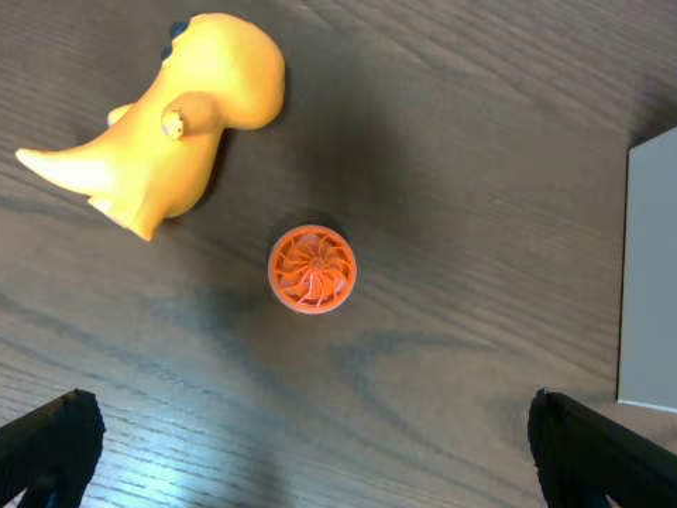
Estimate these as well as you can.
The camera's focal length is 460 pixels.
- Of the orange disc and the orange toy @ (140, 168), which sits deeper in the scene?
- the orange disc
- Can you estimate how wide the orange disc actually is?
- 5.1 cm
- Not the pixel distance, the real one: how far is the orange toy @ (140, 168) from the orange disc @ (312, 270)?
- 10.5 cm
